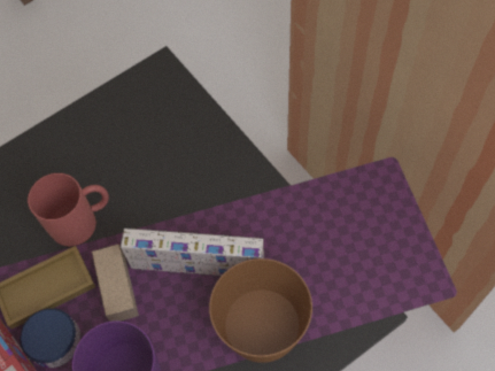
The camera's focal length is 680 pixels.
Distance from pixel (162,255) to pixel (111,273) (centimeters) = 8.7 cm
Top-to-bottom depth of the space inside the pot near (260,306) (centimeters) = 8.9 cm
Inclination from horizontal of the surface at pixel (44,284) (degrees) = 0°
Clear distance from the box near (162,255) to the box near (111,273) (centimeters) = 0.7 cm
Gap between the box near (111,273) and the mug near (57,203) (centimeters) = 4.2 cm
